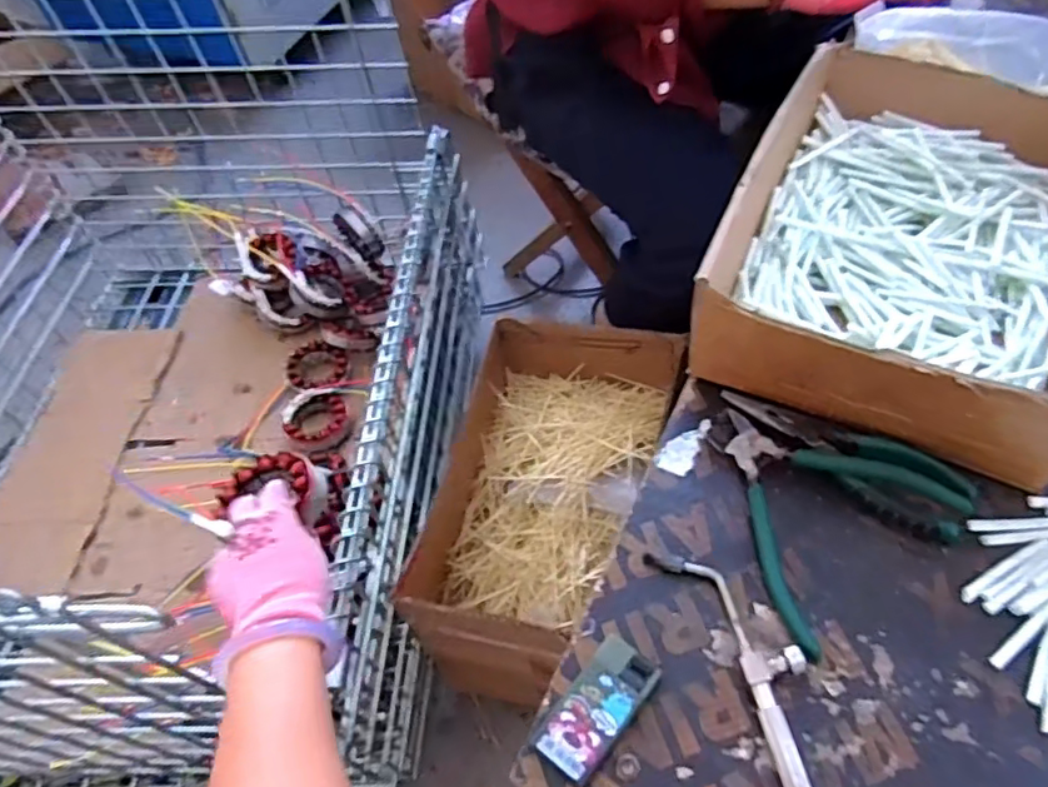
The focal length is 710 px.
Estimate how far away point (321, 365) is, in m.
1.022
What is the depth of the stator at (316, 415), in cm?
97.9
